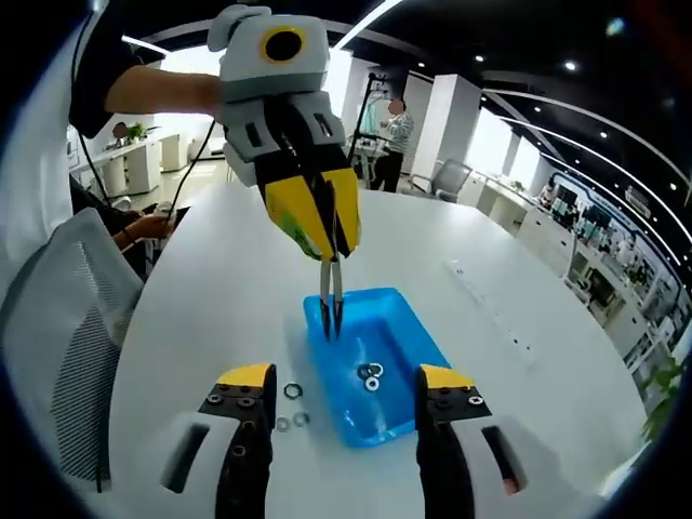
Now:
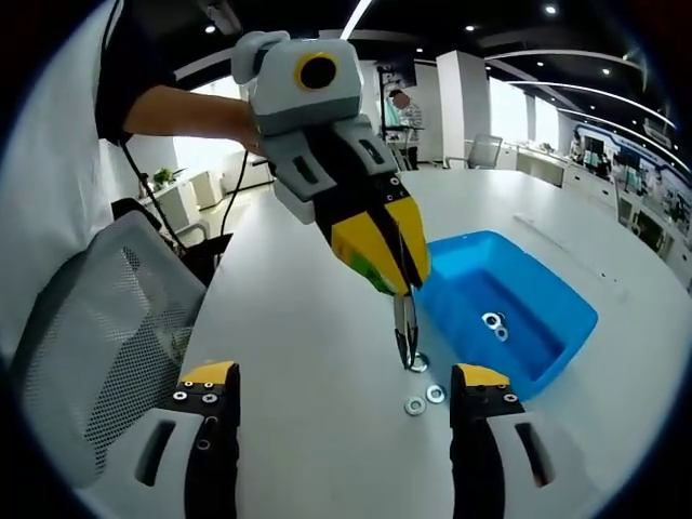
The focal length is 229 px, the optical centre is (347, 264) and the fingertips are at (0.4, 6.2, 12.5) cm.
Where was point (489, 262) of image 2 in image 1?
[386, 314]
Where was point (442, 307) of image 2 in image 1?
[321, 354]
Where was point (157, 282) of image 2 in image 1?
[103, 275]
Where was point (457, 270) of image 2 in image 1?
[357, 317]
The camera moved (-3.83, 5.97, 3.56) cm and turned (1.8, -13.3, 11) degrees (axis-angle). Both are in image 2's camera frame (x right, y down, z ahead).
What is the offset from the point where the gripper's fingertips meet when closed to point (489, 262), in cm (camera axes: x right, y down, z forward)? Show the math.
In image 1: (386, 314)
Lens distortion: noticeable, but triangulation still works here
Corrected for the turn = (386, 314) rotated by (-1.8, 13.3, -11) degrees = (455, 311)
Disparity in y = 311 - 262 = 49 px
Pixels from centre = 311 - 264 = 47 px
Depth = (focal length · move down - pixels from centre · move ahead) / disparity = (229 · 5.97 - 47 · 3.56) / 49 = (1367.13 - 167.32) / 49 = 1199.81 / 49 = 24.5 cm
Right of the camera ≈ 17.6 cm
Down from the camera ≈ -0.3 cm
Offset = (right, down, depth) - fingertips = (17.6, -0.3, 24.5) - (0.4, 6.2, 12.5) = (17.2, -6.5, 12.0) cm
Would closing now pinch that exact spot? no
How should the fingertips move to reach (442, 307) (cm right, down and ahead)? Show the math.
In image 1: (321, 354)
Lens distortion: small
Corrected for the turn = (321, 354) rotated by (-1.8, 13.3, -11) degrees = (393, 362)
Disparity in y = 362 - 307 = 55 px
Pixels from centre = 362 - 264 = 98 px
Depth = (focal length · move down - pixels from centre · move ahead) / disparity = (229 · 5.97 - 98 · 3.56) / 55 = (1367.13 - 348.88) / 55 = 1018.25 / 55 = 18.5 cm
Right of the camera ≈ 8.3 cm
Down from the camera ≈ 3.8 cm
Offset = (right, down, depth) - fingertips = (8.3, 3.8, 18.5) - (0.4, 6.2, 12.5) = (7.9, -2.4, 6.0) cm
Would closing now pinch that exact spot? no
